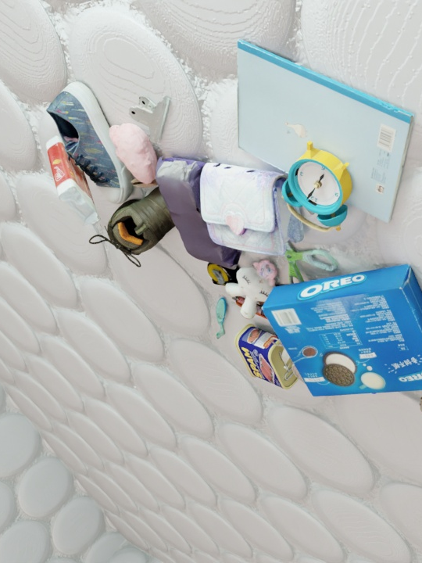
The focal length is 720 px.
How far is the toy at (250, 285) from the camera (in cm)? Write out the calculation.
Edges: (254, 262), (253, 318)
Real size ≈ 9.6 cm
Apparent size = √((254 − 253)² + (318 − 262)²) = 56 px
Distance from the camera = focal length × real size ÷ apparent size = 720 × 9.6 ÷ 56 = 123.4 cm
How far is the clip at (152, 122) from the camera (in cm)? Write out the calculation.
Edges: (151, 99), (152, 142)
Real size ≈ 6.6 cm
Apparent size = √((152 − 151)² + (142 − 99)²) = 43 px
Distance from the camera = focal length × real size ÷ apparent size = 720 × 6.6 ÷ 43 = 110.5 cm
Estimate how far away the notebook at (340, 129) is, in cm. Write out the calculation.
Edges: (237, 97), (402, 169)
Real size ≈ 23.4 cm
Apparent size = √((402 − 237)² + (169 − 97)²) = 180 px
Distance from the camera = focal length × real size ÷ apparent size = 720 × 23.4 ÷ 180 = 93.6 cm
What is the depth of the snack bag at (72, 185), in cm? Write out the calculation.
Edges: (58, 136), (86, 223)
Real size ≈ 16.1 cm
Apparent size = √((86 − 58)² + (223 − 136)²) = 91 px
Distance from the camera = focal length × real size ÷ apparent size = 720 × 16.1 ÷ 91 = 127.4 cm
